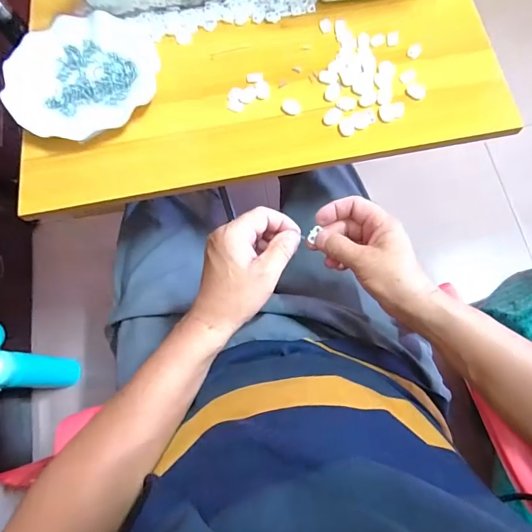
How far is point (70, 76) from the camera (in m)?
0.472
